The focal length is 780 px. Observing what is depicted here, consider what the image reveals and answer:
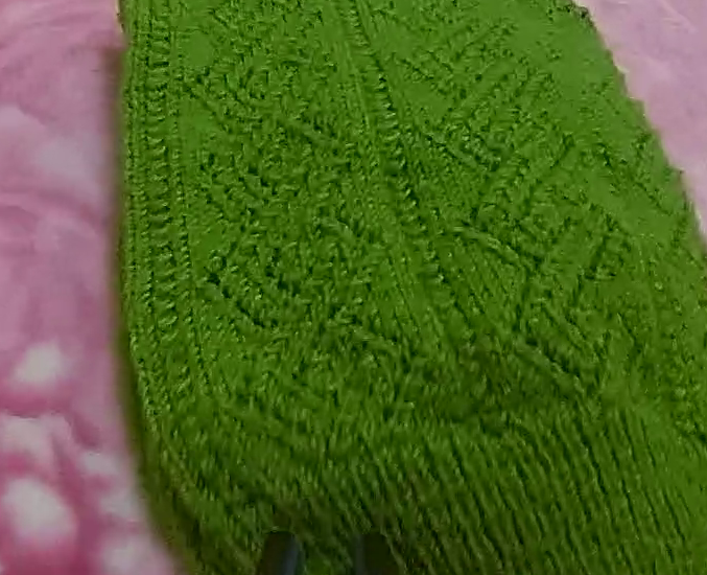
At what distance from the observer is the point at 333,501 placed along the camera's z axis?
16.5cm

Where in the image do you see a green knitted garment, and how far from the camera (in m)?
(399, 243), 0.203 m

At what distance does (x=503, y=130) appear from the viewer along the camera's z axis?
23.7cm

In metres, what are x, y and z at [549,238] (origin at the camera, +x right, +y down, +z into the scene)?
(0.054, -0.014, 0.209)

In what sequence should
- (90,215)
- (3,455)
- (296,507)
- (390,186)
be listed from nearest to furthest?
(296,507) < (3,455) < (390,186) < (90,215)

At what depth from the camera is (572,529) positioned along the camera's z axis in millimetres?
169

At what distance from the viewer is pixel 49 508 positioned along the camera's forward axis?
0.182 meters

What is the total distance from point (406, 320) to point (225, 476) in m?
0.057

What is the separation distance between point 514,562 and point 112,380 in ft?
0.392

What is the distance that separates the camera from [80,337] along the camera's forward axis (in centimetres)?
21.7

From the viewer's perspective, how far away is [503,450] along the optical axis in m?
0.175

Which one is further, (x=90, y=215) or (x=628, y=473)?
(x=90, y=215)

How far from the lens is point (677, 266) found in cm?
22.3

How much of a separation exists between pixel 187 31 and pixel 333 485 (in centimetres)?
16.5

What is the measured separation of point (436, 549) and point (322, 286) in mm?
70

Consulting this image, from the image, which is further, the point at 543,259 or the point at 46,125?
the point at 46,125

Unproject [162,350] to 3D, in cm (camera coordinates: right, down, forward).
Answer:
(-4.7, 1.5, 18.6)

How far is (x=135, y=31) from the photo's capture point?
24.8 centimetres
